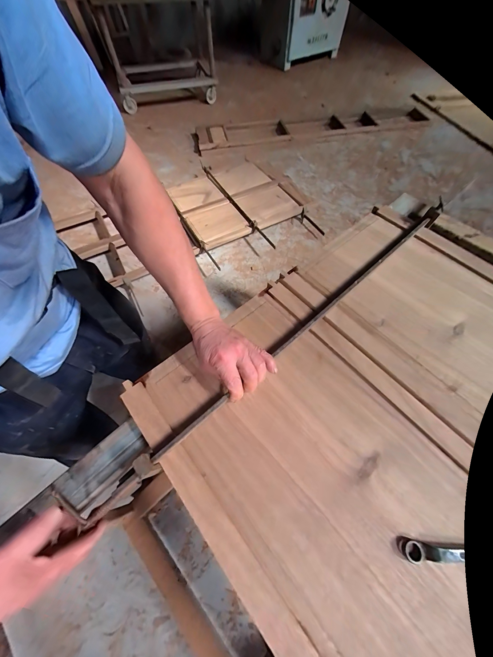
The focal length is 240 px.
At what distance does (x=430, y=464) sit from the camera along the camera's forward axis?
1.085ft

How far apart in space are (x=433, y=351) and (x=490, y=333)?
0.115 m

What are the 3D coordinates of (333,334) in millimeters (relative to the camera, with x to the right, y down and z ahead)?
(153, 11, 421)

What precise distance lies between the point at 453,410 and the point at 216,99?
9.259ft

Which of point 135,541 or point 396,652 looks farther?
point 135,541

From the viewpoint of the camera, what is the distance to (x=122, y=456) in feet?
1.194

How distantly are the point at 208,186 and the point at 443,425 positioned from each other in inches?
74.94

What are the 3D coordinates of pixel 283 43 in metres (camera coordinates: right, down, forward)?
(0.272, -2.080, 1.748)

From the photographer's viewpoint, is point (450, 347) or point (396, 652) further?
point (450, 347)

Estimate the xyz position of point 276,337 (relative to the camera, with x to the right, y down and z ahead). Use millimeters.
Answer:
(53, 15, 424)

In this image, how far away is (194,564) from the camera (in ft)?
2.751

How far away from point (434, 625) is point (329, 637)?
0.378 feet

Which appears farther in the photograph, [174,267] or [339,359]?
[339,359]

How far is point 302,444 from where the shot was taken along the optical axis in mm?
344

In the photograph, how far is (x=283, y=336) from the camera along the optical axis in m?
0.424

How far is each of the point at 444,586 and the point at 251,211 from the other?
1624mm

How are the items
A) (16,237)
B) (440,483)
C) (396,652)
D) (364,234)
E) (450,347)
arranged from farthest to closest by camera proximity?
(364,234) → (450,347) → (440,483) → (396,652) → (16,237)

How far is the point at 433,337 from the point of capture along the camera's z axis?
0.420 meters

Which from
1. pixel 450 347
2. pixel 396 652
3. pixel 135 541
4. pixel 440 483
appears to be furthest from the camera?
pixel 135 541

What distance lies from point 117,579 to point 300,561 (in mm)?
933

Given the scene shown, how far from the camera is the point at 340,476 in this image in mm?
326

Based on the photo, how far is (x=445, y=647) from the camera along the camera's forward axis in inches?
9.90

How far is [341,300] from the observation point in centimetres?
44.9
